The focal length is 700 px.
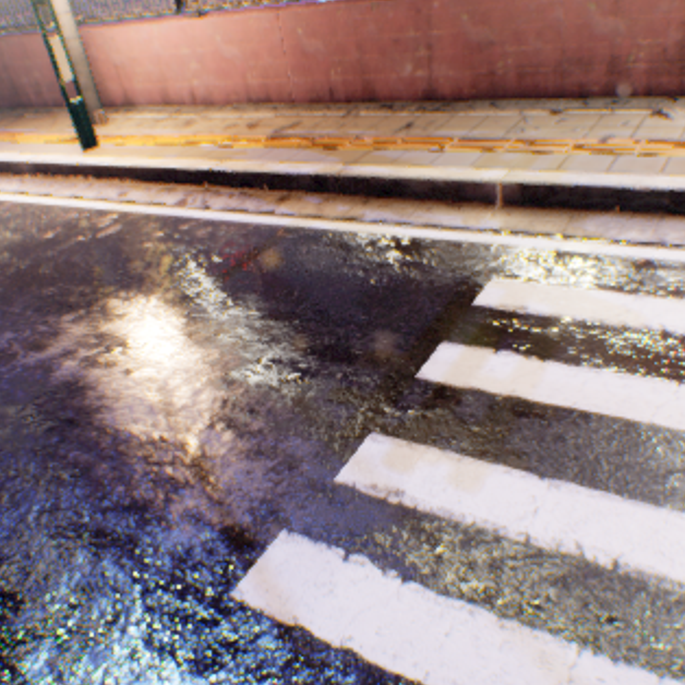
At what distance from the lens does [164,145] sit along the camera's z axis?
24.4ft

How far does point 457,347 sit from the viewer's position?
3.67 metres

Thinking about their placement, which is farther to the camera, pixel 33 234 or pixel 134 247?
pixel 33 234

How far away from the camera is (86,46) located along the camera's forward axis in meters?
9.11

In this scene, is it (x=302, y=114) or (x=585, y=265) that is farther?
(x=302, y=114)

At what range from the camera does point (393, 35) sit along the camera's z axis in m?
6.92

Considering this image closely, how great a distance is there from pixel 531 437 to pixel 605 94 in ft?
14.5

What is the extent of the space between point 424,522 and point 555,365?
3.87 feet

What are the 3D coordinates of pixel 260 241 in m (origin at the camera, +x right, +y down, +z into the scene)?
(-0.63, -0.78, 5.33)

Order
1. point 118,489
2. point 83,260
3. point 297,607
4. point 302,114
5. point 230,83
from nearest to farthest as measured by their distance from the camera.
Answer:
point 297,607
point 118,489
point 83,260
point 302,114
point 230,83

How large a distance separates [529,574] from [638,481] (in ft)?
2.08

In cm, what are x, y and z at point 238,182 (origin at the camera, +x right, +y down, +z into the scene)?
(-94, -146, 632)

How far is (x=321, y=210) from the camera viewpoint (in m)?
5.64

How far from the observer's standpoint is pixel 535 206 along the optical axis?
4.99m

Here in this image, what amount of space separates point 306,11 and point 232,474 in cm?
580

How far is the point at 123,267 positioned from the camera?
530 centimetres

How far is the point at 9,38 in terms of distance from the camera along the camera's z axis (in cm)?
997

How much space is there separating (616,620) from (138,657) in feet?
5.17

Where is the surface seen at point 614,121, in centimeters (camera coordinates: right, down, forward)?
(225, -184, 581)

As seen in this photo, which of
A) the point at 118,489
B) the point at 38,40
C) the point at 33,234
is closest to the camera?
the point at 118,489

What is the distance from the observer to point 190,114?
8.52 metres

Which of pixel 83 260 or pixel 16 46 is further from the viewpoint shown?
pixel 16 46

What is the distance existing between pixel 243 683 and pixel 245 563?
49 centimetres
